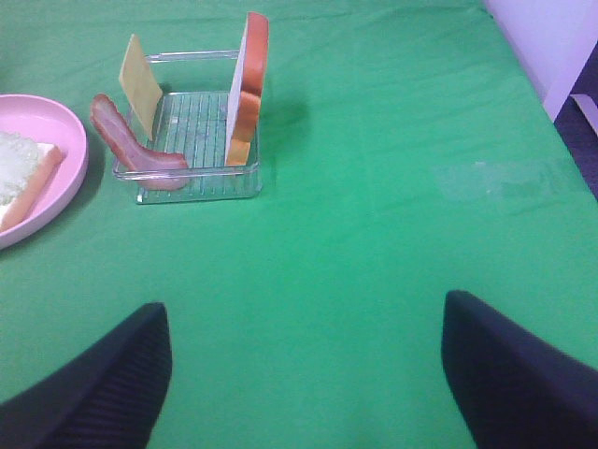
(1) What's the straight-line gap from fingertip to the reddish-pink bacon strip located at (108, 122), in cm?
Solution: 36.2cm.
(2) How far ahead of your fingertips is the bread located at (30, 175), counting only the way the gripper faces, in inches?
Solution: 13.1in.
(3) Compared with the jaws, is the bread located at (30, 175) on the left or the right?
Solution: Left.
